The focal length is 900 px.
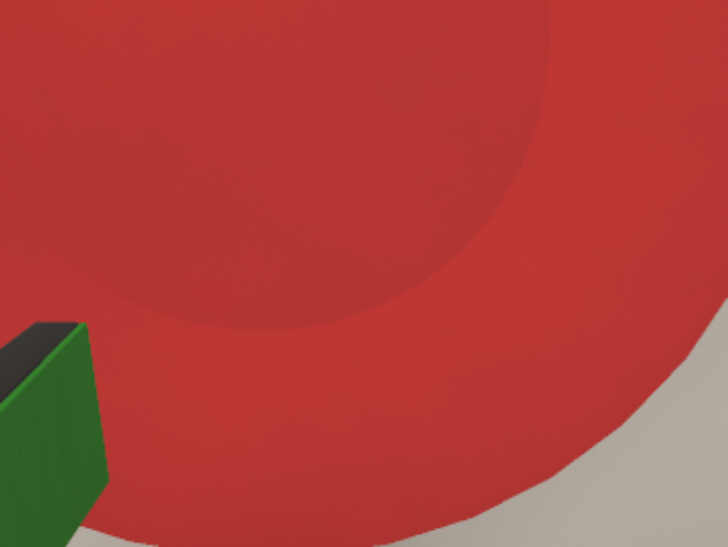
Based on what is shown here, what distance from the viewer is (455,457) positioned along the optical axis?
18.7 centimetres

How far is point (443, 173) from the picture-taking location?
0.180m

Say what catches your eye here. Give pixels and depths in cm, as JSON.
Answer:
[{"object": "plate", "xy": [301, 83], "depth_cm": 17.8}]

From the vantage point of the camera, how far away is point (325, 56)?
17.6cm

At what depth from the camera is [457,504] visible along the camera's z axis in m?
0.188

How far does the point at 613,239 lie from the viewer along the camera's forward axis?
0.171m

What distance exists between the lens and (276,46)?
0.177m

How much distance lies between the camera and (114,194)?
7.54 inches
